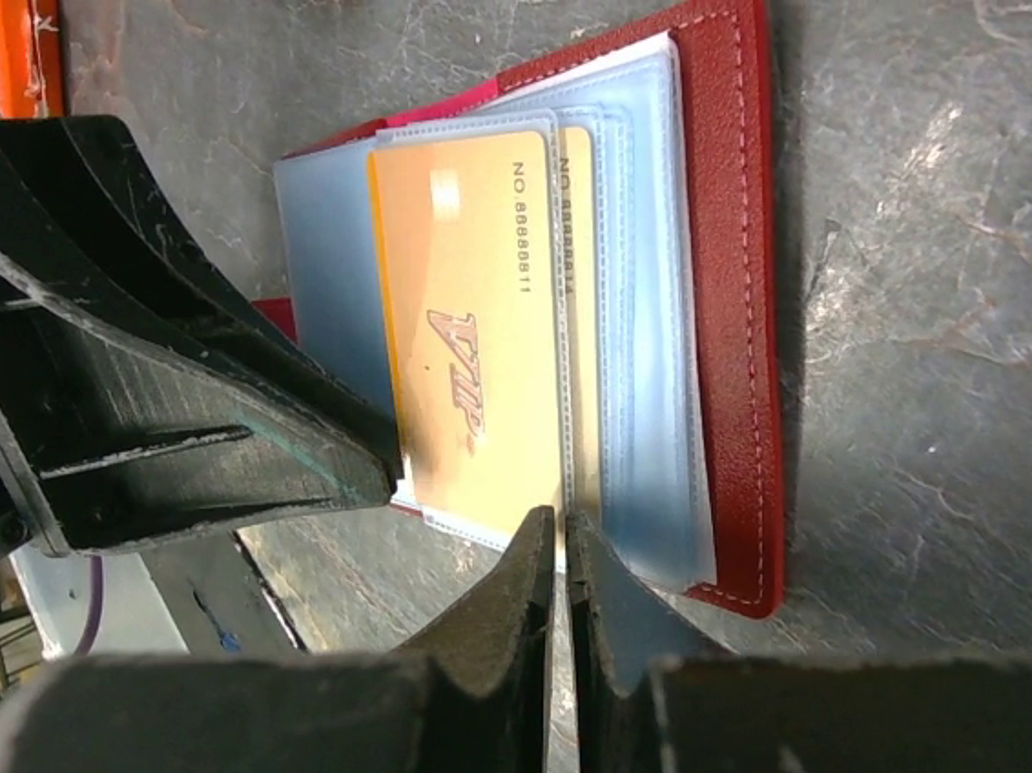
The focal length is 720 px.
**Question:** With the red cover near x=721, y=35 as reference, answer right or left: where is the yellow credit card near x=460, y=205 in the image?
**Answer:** left

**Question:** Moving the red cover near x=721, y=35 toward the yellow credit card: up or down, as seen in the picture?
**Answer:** down

